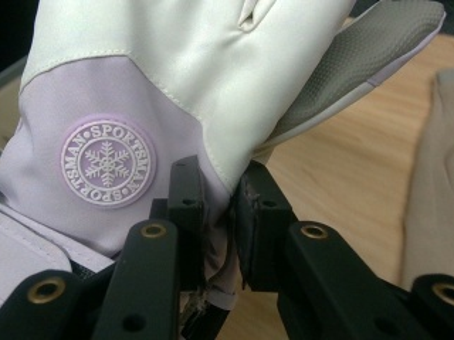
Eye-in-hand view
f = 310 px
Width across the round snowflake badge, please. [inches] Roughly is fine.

Around 1 inch.

